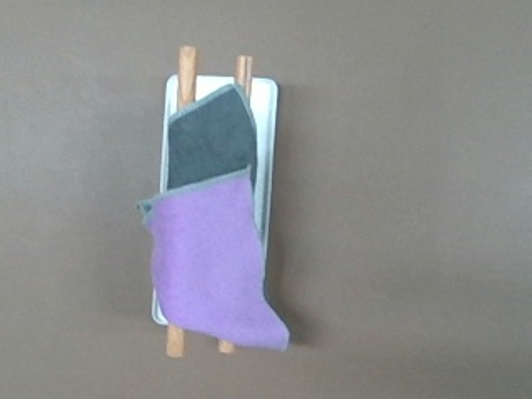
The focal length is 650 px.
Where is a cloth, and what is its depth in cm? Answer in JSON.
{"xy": [205, 239], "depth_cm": 50.4}
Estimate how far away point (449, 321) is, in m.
0.606
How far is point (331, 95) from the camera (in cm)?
61.3
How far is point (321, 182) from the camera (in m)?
0.616
